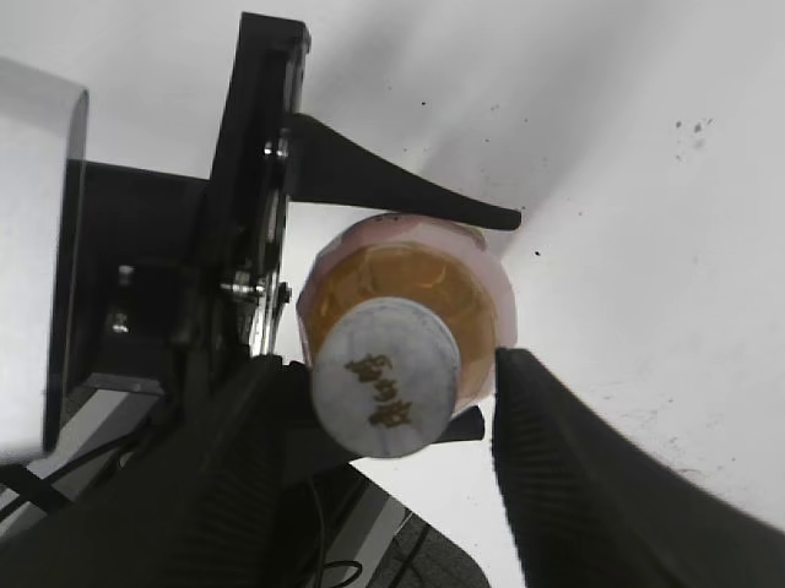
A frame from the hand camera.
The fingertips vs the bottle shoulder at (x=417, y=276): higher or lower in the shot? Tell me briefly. In the shot, the fingertips appear lower than the bottle shoulder at (x=417, y=276).
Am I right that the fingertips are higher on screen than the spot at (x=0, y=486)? Yes.
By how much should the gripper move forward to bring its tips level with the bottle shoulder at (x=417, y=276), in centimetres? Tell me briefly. The axial distance from the jaws to the bottle shoulder at (x=417, y=276) is 3.4 centimetres.
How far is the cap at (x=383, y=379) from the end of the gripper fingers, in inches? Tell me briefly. The Euclidean distance from the gripper fingertips to the cap at (x=383, y=379) is 0.3 inches.
